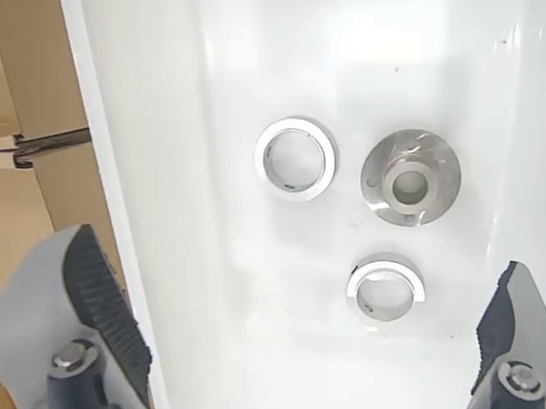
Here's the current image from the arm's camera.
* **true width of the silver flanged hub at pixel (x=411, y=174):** 5.5 cm
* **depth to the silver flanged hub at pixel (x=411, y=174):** 21.6 cm
